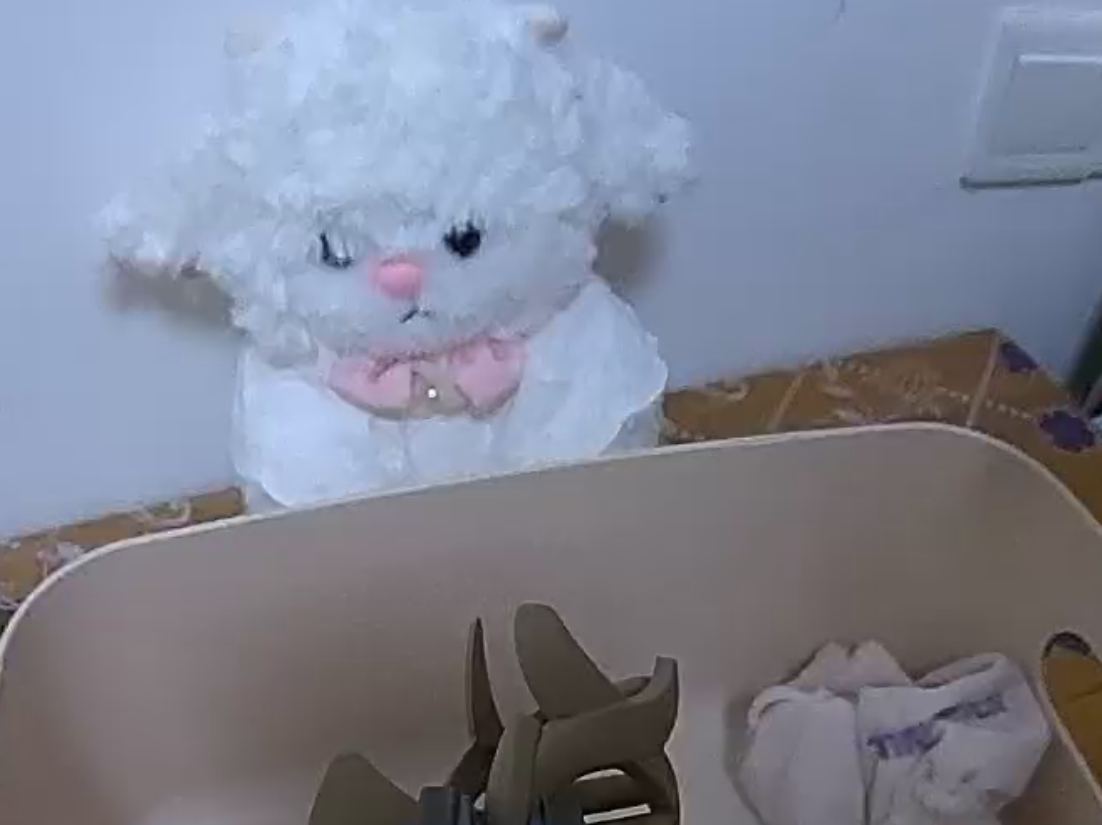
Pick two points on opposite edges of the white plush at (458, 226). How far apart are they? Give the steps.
True size ≈ 14.8 cm
Opposite edges: (188, 271), (672, 192)
Apparent size = sqrt((672 - 188)^2 + (271 - 192)^2) = 490 px
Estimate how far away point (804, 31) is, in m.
0.444
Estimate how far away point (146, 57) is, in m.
0.357
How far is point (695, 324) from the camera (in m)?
0.530
